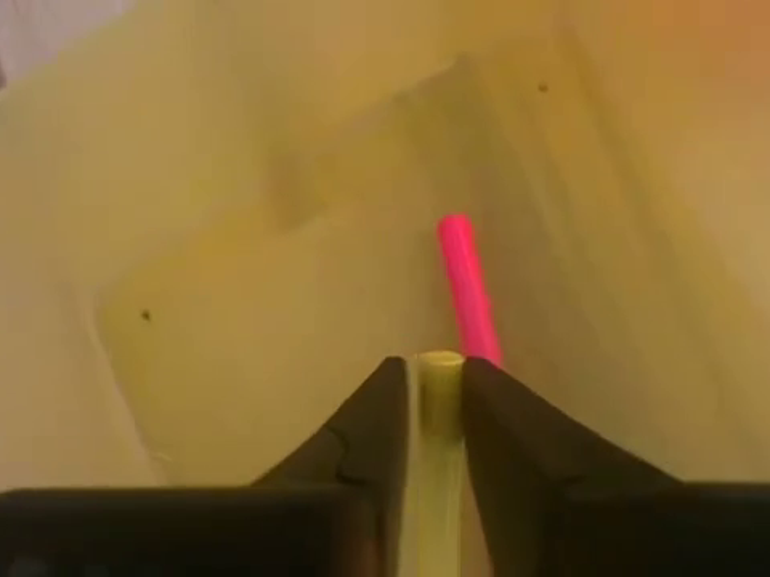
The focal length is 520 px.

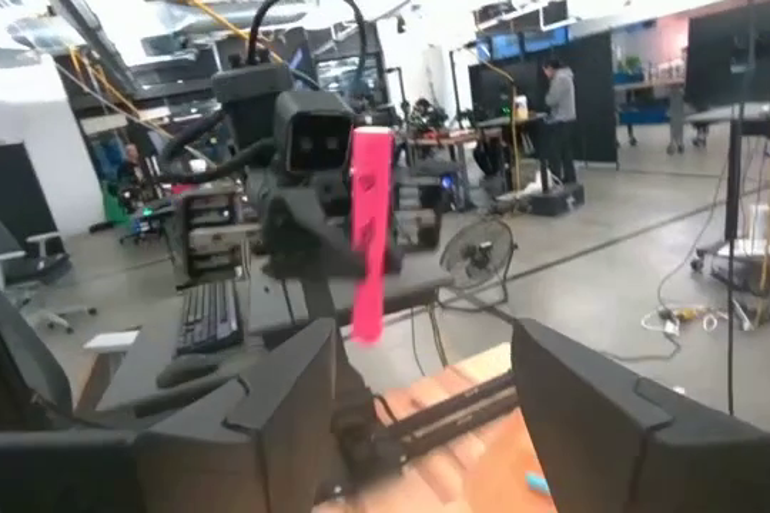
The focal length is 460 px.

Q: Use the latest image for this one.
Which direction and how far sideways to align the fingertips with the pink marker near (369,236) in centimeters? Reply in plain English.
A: Close to 1.8 cm to the left.
